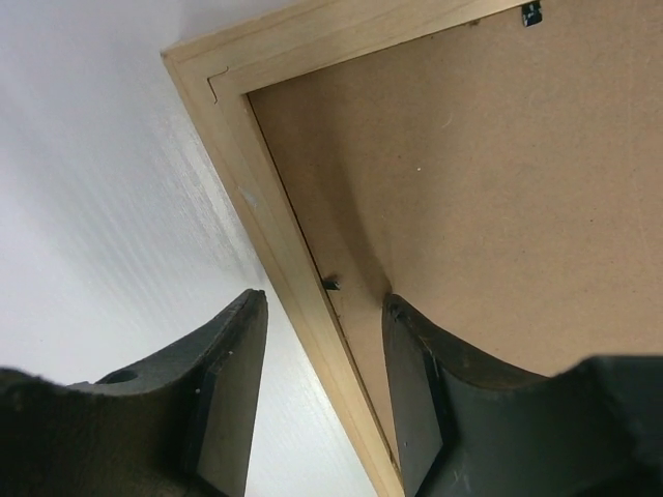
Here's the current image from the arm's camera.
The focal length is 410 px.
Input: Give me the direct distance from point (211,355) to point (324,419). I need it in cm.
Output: 14.0 centimeters
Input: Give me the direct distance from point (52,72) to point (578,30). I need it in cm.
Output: 14.1 centimeters
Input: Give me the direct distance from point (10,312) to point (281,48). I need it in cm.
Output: 15.4 centimeters
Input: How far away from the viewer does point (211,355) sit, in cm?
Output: 8.7 centimeters
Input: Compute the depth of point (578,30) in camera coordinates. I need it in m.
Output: 0.101 meters
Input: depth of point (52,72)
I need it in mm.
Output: 112 millimeters
